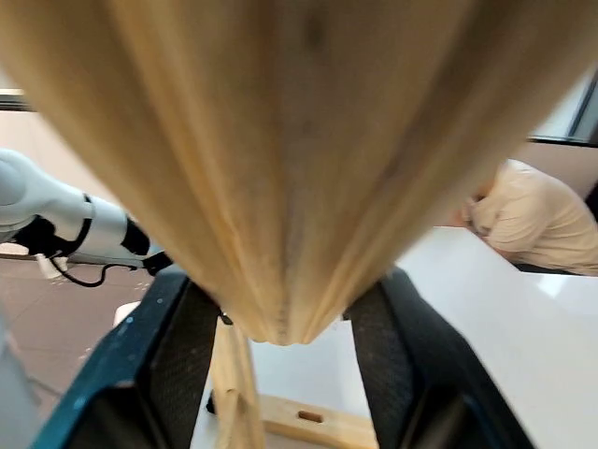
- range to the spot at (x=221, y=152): 1.7 inches
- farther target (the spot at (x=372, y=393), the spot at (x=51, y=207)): the spot at (x=51, y=207)
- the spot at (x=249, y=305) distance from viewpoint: 3.0 inches
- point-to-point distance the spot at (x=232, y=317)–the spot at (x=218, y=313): 0.2 inches
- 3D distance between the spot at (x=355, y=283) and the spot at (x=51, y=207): 12.1 inches
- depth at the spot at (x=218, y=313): 3.3 inches
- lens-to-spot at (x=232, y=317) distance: 3.4 inches
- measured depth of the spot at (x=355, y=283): 2.7 inches
